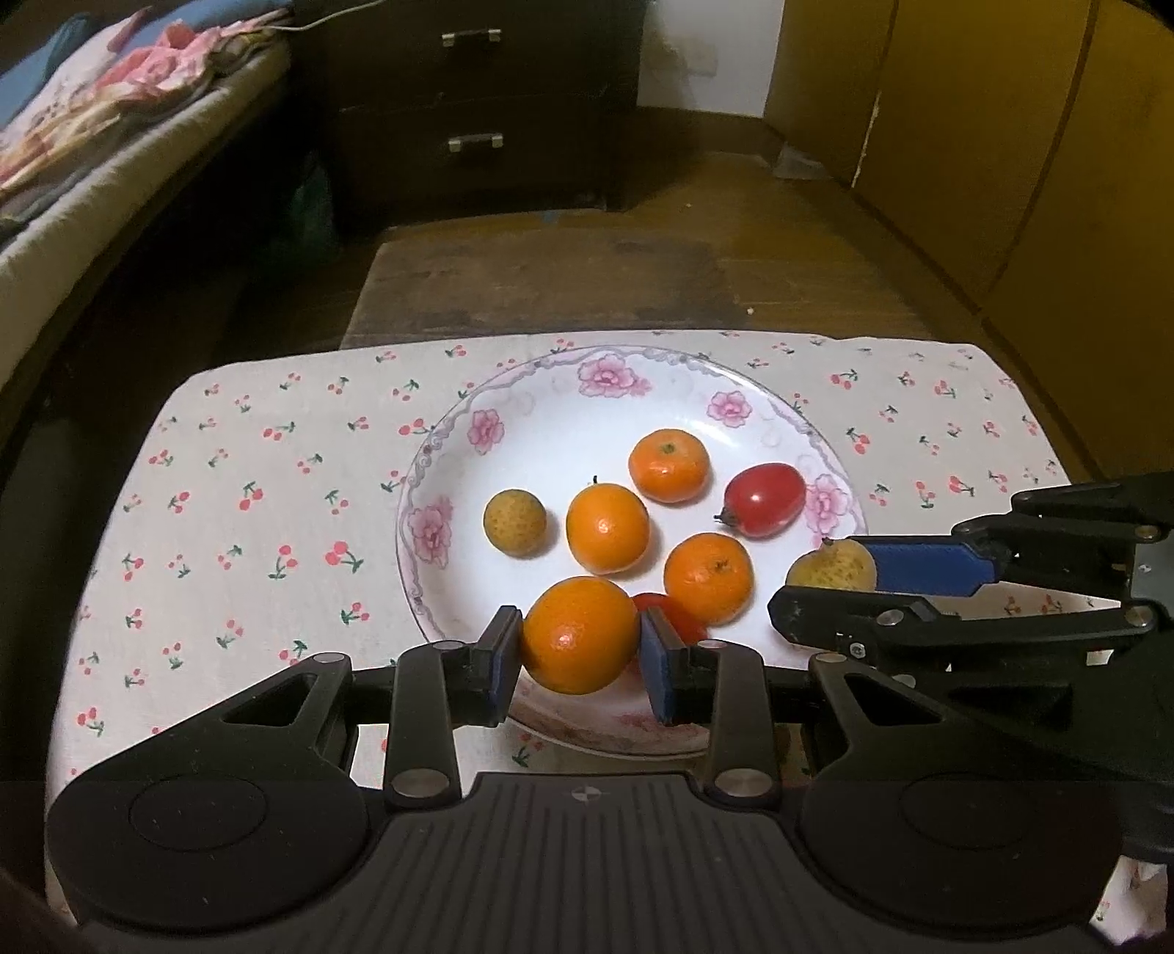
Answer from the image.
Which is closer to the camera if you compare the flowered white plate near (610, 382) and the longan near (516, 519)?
The longan

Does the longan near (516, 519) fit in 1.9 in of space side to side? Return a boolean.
True

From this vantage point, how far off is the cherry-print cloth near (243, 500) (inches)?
Roughly 9.5 in

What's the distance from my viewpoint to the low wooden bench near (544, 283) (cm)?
Roughly 37.3 cm

